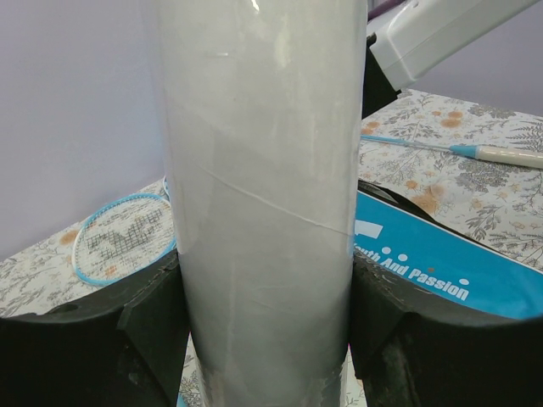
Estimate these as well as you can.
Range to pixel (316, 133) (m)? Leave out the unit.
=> 0.078
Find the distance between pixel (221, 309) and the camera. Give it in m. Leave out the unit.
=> 0.095
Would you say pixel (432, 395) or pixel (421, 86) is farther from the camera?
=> pixel (421, 86)
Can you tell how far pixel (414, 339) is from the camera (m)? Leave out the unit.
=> 0.070
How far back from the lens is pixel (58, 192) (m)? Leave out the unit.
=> 0.642
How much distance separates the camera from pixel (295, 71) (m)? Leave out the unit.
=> 0.072
